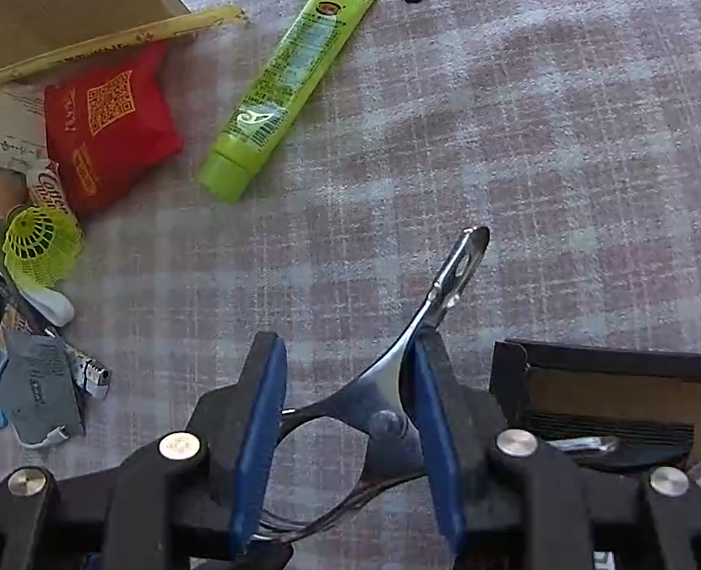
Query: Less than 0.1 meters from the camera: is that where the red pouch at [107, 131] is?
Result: No.
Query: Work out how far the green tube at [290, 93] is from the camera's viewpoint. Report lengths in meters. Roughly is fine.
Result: Roughly 0.27 meters.
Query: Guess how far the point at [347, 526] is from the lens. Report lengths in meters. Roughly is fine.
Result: The camera is 0.25 meters from the point at [347, 526].
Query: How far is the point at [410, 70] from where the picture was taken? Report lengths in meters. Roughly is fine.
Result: 0.26 meters, roughly.
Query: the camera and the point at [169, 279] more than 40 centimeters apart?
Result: No.
